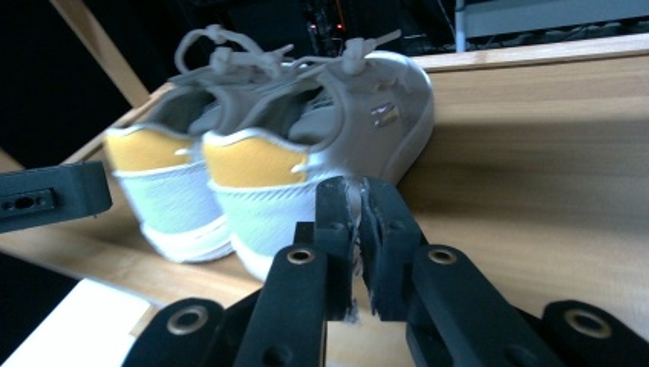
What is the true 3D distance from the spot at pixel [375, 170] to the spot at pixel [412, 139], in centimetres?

3.7 cm

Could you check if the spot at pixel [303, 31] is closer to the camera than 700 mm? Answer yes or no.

no

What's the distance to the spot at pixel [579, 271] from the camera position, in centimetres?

11.3 cm

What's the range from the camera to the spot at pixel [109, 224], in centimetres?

21.0 cm

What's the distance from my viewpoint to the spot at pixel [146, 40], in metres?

1.334 m

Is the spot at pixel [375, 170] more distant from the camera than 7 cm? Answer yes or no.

yes

